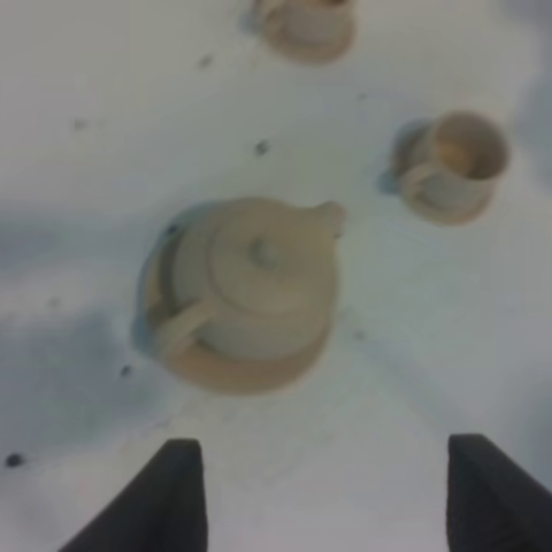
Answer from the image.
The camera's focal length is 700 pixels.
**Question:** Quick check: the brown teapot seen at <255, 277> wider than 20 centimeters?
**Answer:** no

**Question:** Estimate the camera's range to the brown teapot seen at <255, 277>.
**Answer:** 36.4 centimeters

